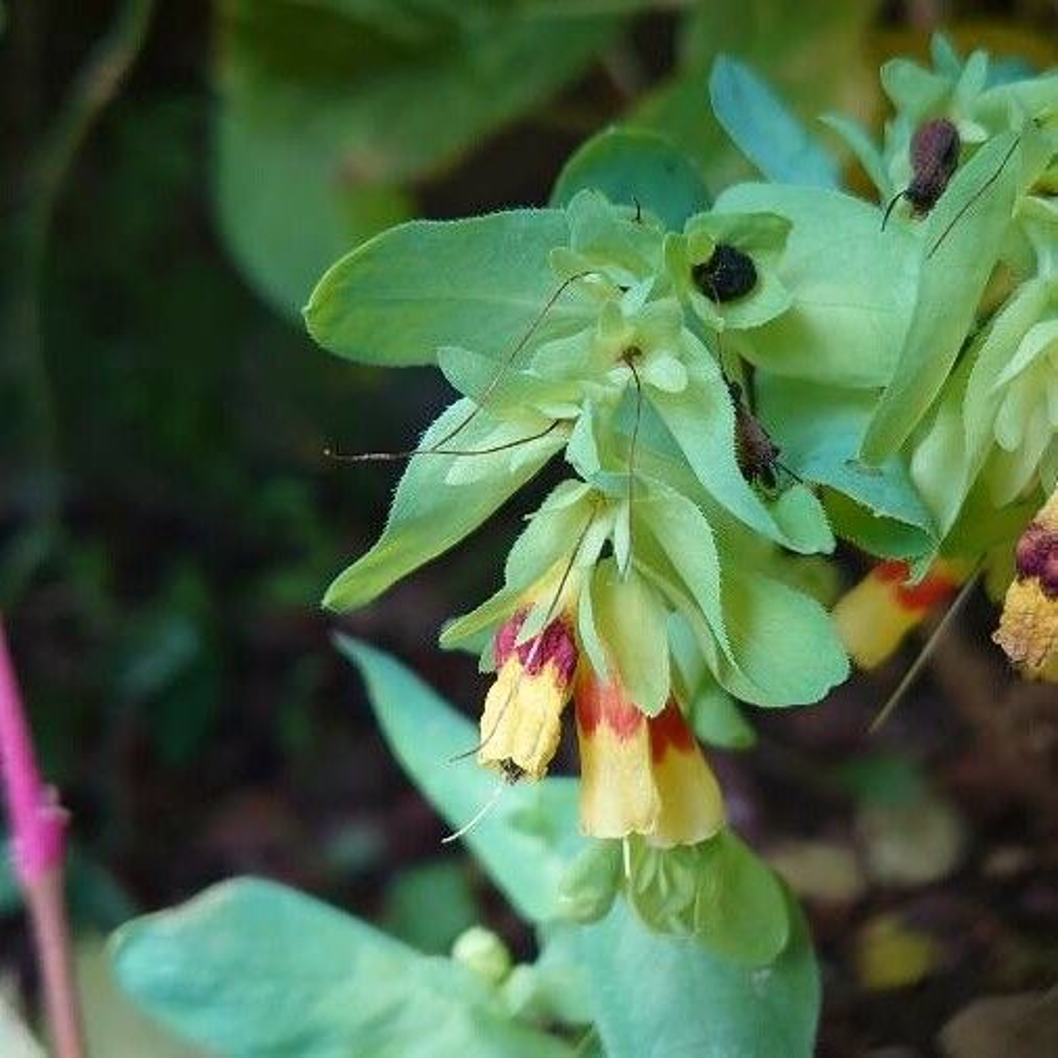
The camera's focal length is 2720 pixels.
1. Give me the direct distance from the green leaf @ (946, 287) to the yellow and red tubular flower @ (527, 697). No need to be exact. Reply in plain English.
It comes to 6cm.
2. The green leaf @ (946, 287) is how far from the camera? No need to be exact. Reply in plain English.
Looks like 26cm.
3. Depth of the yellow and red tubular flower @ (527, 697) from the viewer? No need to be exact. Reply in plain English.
The camera is 26cm from the yellow and red tubular flower @ (527, 697).
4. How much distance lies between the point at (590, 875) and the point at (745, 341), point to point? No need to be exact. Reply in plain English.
roughly 6cm
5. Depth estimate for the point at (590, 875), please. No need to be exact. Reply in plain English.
29cm or so.
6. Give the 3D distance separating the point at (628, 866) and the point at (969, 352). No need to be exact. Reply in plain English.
My estimate is 7cm.
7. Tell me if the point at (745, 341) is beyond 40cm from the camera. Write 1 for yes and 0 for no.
0
